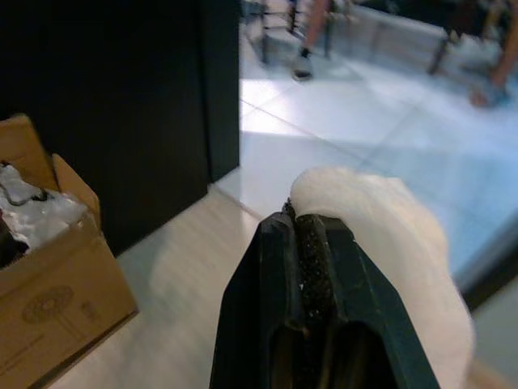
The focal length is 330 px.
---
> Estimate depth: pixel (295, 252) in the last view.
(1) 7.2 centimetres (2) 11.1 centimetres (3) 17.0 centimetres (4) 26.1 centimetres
(1) 7.2 centimetres
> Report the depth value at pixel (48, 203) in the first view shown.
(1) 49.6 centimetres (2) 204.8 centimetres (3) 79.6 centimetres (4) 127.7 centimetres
(1) 49.6 centimetres
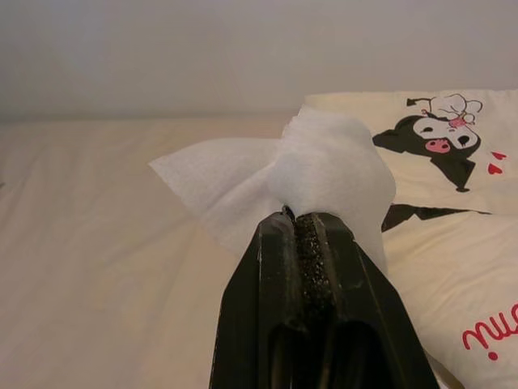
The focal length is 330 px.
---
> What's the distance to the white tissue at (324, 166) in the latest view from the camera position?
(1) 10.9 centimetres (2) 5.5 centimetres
(1) 10.9 centimetres
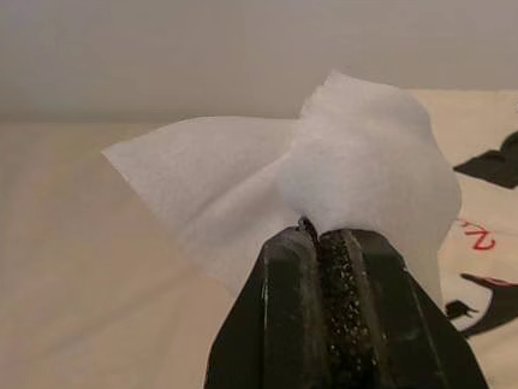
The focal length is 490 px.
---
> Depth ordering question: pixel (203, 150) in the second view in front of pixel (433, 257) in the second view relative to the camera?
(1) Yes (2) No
(1) Yes
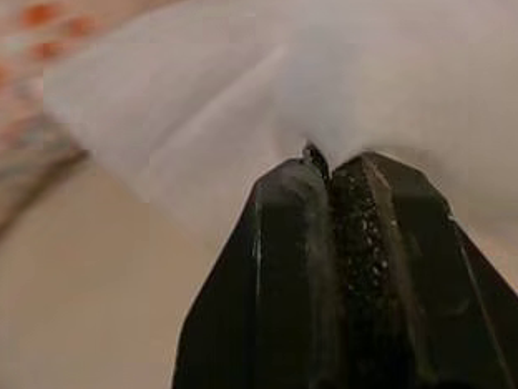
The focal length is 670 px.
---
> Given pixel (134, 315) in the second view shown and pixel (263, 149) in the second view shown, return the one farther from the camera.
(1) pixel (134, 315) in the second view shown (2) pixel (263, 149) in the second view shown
(1) pixel (134, 315) in the second view shown
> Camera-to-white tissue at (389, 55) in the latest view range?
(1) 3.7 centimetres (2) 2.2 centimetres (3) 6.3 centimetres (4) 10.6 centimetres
(4) 10.6 centimetres
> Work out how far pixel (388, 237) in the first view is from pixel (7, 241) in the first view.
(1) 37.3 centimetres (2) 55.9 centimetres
(2) 55.9 centimetres
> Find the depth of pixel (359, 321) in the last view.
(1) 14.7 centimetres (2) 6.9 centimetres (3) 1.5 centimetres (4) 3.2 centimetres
(2) 6.9 centimetres
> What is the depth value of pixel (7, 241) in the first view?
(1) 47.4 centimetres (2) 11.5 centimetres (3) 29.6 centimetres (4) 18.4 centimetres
(1) 47.4 centimetres
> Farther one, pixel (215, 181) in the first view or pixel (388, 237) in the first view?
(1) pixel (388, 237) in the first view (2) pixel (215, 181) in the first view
(2) pixel (215, 181) in the first view
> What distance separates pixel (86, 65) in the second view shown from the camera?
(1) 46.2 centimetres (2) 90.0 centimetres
(2) 90.0 centimetres
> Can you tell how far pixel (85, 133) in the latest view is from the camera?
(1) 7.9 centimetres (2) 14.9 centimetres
(2) 14.9 centimetres
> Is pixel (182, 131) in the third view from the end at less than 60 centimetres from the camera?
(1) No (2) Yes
(1) No
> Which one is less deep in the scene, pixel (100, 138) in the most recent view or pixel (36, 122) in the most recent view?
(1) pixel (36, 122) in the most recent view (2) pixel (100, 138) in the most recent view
(2) pixel (100, 138) in the most recent view
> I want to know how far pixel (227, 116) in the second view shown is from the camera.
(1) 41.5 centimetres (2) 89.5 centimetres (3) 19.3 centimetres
(2) 89.5 centimetres
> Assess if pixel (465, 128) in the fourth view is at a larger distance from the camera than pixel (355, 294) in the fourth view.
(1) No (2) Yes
(2) Yes
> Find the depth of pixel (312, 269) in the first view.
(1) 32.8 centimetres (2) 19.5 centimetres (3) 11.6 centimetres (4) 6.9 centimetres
(4) 6.9 centimetres
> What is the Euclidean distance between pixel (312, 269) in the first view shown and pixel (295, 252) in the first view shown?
0.6 centimetres
